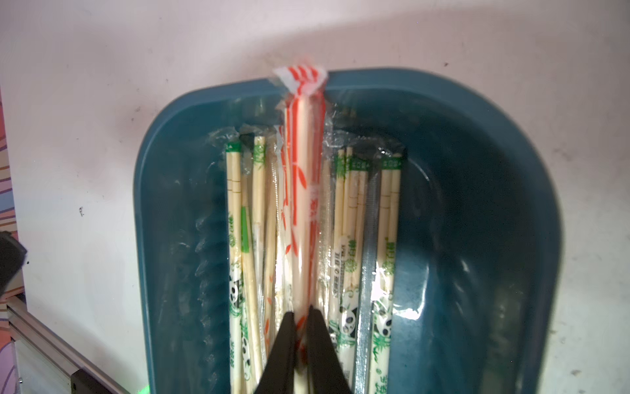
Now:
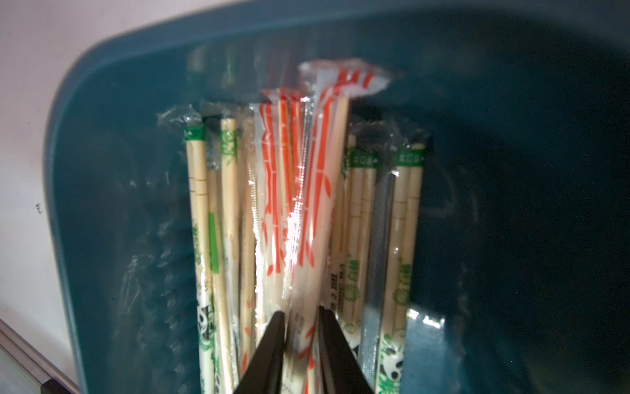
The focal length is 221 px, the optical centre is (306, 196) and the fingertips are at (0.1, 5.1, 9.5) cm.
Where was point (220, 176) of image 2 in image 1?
[251, 178]
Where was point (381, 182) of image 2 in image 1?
[371, 181]
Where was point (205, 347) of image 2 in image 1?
[236, 313]
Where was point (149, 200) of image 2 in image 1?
[191, 199]
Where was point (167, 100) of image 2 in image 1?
[218, 124]
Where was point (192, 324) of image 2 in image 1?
[221, 301]
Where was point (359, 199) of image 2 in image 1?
[355, 194]
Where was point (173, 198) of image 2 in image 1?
[209, 197]
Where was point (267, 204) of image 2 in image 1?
[285, 198]
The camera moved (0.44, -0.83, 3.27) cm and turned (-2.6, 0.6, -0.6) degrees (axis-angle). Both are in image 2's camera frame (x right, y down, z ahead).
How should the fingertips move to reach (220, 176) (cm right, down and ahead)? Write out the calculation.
Match in image 1: (251, 178)
Lens distortion: small
Without the rotation = (251, 178) rotated by (2.6, -0.6, 0.6) degrees = (249, 167)
Parallax in x = 249 − 220 = 29 px
Pixels from centre = 249 − 306 = -57 px
Depth = (focal length × move right − pixels from centre × move ahead) / parallax = (221 × 0.44 − (-57) × 3.27) / 29 = (97.24 − (-186.39)) / 29 = 283.63 / 29 = 9.8 cm
Right of the camera = (x − centre x) × depth / focal length = (220 − 306) × 9.8 / 221 = -3.8 cm
Down from the camera = (y − centre y) × depth / focal length = (176 − 196) × 9.8 / 221 = -0.9 cm
From the fingertips = (right, down, depth) − fingertips = (-3.8, -0.9, 9.8) − (0.1, 5.1, 9.5) = (-3.9, -6.0, 0.3) cm
If I closed now, would that point be between the fingertips? no
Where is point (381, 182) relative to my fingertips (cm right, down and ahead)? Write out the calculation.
Match in image 1: (371, 181)
Lens distortion: small
Without the rotation = (371, 181) rotated by (2.6, -0.6, 0.6) degrees = (369, 172)
Parallax in x = 369 − 381 = -12 px
Pixels from centre = 369 − 306 = 63 px
Depth = (focal length × move right − pixels from centre × move ahead) / parallax = (221 × 0.44 − 63 × 3.27) / (-12) = (97.24 − 206.01) / (-12) = -108.77 / (-12) = 9.1 cm
Right of the camera = (x − centre x) × depth / focal length = (381 − 306) × 9.1 / 221 = 3.1 cm
Down from the camera = (y − centre y) × depth / focal length = (182 − 196) × 9.1 / 221 = -0.6 cm
From the fingertips = (right, down, depth) − fingertips = (3.1, -0.6, 9.1) − (0.1, 5.1, 9.5) = (3.0, -5.7, -0.4) cm
If I closed now, would that point be between the fingertips? no
